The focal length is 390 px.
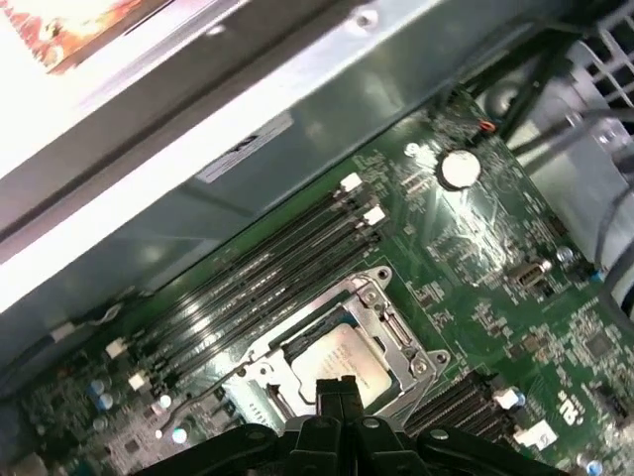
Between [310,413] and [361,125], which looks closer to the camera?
[361,125]

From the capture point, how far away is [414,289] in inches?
8.43

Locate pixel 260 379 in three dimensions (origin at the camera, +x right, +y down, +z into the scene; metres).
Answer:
(-0.029, 0.074, 0.211)

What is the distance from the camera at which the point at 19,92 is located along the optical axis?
239mm

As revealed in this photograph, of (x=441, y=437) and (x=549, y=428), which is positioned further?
(x=549, y=428)

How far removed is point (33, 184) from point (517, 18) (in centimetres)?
19.5

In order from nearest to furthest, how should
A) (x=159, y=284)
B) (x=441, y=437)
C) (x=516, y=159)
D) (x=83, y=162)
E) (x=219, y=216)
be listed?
1. (x=83, y=162)
2. (x=441, y=437)
3. (x=219, y=216)
4. (x=159, y=284)
5. (x=516, y=159)

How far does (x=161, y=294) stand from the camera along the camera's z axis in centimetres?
21.5

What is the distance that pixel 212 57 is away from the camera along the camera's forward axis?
0.213ft

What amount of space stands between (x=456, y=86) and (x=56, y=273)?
208 mm

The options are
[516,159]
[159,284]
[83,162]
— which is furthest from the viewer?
[516,159]

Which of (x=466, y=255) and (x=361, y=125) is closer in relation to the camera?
(x=361, y=125)

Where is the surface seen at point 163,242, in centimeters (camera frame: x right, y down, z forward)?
(-5.5, 0.0, 14.3)

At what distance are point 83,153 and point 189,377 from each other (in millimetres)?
177

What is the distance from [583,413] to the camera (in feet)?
0.697

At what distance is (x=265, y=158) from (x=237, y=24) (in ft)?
0.208

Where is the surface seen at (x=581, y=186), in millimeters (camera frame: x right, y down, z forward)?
(156, -32, 227)

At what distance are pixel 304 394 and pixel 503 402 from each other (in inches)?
3.95

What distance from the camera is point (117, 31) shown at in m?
0.236

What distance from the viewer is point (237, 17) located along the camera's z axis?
0.065m

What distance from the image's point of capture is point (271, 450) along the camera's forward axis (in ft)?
0.328

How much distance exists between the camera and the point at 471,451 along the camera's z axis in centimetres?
9.9

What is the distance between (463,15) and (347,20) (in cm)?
7.6
